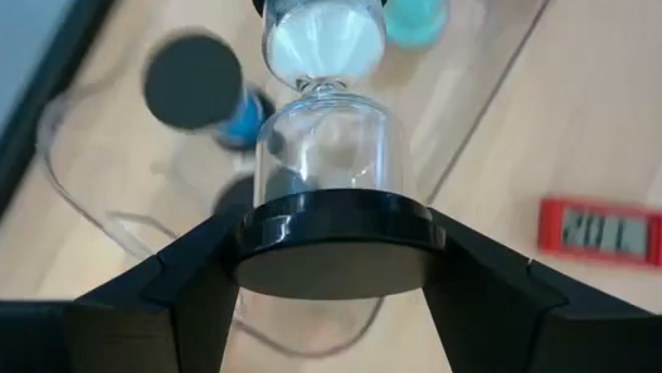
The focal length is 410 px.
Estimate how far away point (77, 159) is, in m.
0.30
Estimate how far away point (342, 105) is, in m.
0.09
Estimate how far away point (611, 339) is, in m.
0.05
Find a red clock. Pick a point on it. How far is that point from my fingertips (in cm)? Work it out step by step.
Where the fingertips would meet: pixel (327, 224), depth ≈ 11.0 cm
Red clock: pixel (611, 232), depth ≈ 23.4 cm
Ahead = object depth − fingertip depth = 23.4 − 11.0 = 12.4 cm
Right of the fingertips ≈ 17.6 cm
Down from the fingertips ≈ 2.7 cm
Distance = √(ahead² + right² + down²) = √(12.4² + 17.6² + 2.7²) = 21.7 cm
